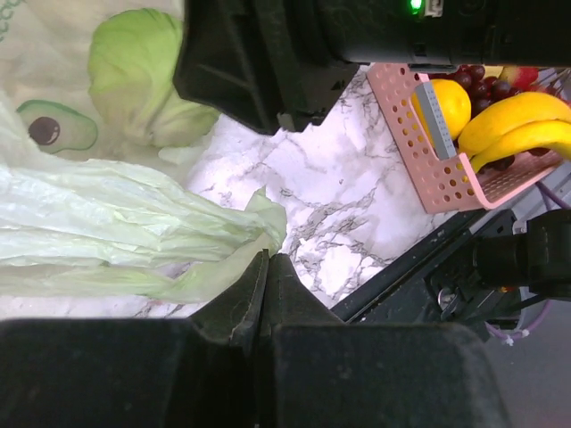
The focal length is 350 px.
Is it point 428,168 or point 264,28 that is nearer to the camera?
point 264,28

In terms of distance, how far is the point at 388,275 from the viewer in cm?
38.9

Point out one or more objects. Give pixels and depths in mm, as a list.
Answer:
- cabbage (134,62): 226 mm

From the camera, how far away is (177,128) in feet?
0.827

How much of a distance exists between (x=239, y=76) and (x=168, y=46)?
108 mm

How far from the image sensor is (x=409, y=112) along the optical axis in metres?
0.388

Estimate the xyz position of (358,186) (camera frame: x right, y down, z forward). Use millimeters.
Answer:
(79, -35, 391)

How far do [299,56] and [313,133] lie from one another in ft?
0.865

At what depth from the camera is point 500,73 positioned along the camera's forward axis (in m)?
0.454

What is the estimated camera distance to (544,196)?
54.0 cm

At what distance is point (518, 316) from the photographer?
1.529 feet

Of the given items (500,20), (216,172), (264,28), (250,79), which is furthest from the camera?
(216,172)

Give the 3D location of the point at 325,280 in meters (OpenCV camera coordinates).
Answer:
(0.038, 0.063, 0.352)

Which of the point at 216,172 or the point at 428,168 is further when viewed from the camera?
the point at 428,168

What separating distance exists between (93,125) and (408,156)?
330 millimetres

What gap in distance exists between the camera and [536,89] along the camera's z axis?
18.09 inches

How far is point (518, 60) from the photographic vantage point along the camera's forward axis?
97 millimetres

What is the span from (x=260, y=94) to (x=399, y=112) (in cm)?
30.1
